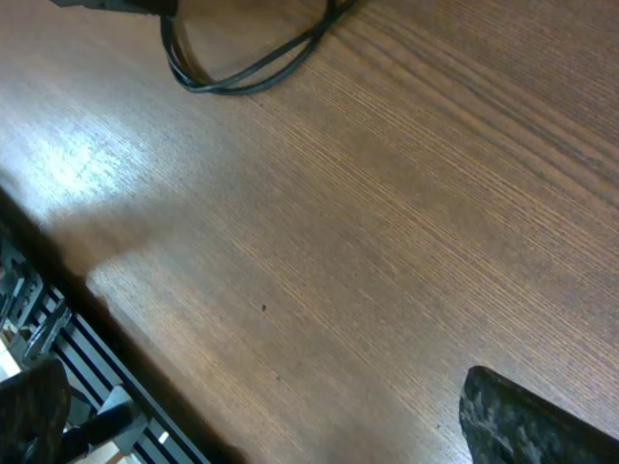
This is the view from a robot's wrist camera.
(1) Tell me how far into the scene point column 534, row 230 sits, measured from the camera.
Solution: The depth is 27.8cm.
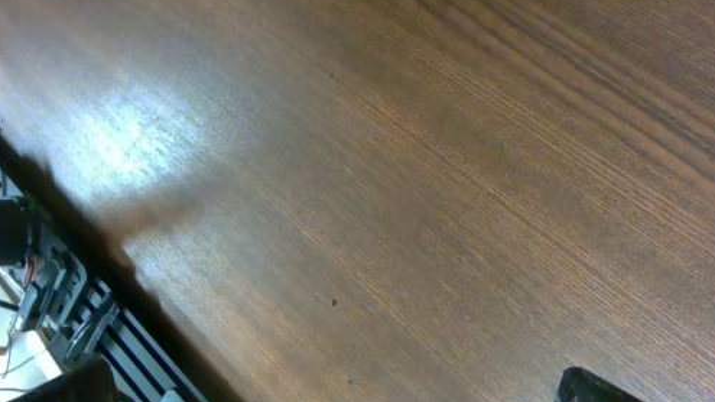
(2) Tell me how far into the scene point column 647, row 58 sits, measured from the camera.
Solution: The depth is 26.9cm.
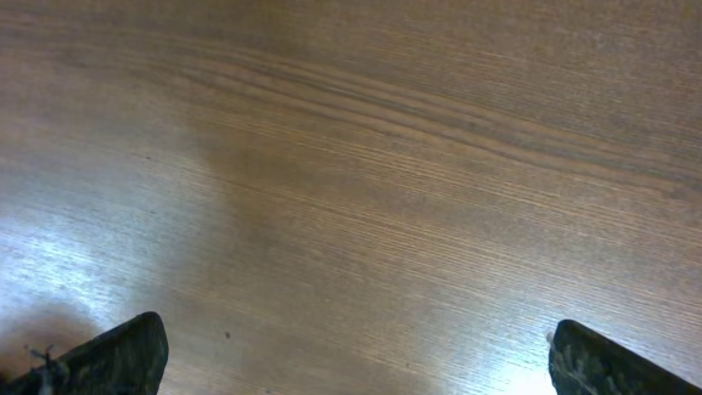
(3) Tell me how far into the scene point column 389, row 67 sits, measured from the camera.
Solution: The depth is 29.3cm.
